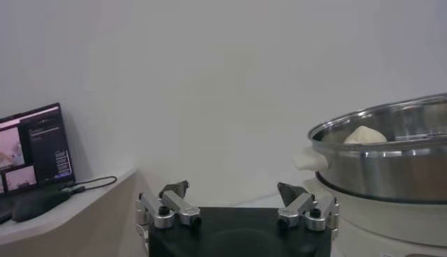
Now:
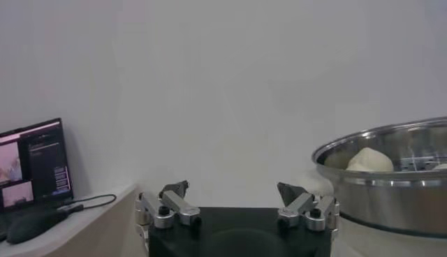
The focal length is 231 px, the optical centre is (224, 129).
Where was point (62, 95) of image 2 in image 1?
[60, 80]
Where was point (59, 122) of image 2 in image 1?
[58, 107]
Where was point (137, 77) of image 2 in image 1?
[135, 61]
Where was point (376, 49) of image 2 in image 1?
[375, 30]
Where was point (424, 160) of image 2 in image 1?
[418, 137]
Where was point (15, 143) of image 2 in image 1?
[16, 128]
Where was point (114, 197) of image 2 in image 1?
[114, 179]
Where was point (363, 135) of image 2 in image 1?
[359, 114]
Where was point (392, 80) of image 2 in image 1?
[391, 61]
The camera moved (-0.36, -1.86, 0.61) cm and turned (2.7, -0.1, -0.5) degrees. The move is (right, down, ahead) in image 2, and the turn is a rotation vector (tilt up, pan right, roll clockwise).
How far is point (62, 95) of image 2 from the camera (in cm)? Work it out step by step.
In image 1: (60, 80)
Lens distortion: small
Without the rotation = (60, 80) rotated by (-2.7, 0.1, 0.5) degrees = (62, 90)
Parallax in y = 90 - 95 = -5 px, too small to triangulate
Depth by eye: about 72.2 cm
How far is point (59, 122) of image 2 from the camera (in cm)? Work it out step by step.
In image 1: (58, 107)
Lens distortion: small
Without the rotation = (58, 107) rotated by (-2.7, 0.1, 0.5) degrees = (59, 117)
Parallax in y = 117 - 122 = -5 px, too small to triangulate
Depth by eye: about 71.1 cm
